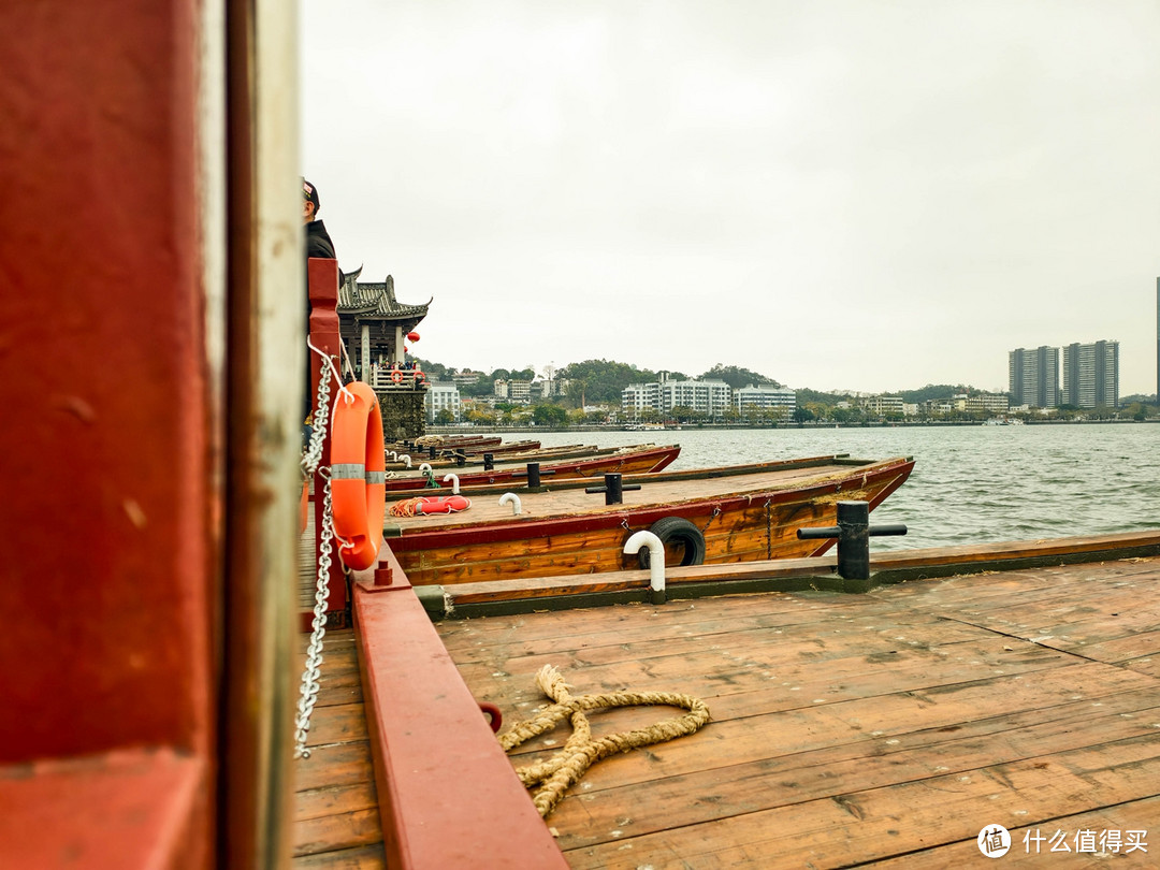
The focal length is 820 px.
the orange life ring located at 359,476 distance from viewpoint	311.2 centimetres
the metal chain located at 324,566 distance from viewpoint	252.5 centimetres
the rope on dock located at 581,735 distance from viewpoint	244.1 centimetres
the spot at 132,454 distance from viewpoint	100.2 centimetres
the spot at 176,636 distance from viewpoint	100.7 centimetres
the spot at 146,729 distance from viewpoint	100.5 centimetres
